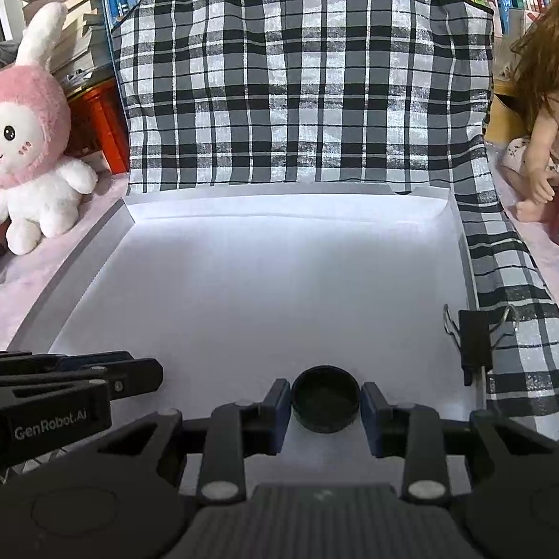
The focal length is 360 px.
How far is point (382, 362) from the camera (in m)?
0.194
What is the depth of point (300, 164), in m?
0.336
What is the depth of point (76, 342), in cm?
22.6
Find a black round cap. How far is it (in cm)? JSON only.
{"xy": [326, 399], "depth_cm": 17.3}
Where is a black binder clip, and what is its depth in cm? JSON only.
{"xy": [474, 341], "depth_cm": 16.1}
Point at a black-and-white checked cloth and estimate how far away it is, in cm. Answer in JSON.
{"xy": [305, 95], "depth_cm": 30.9}
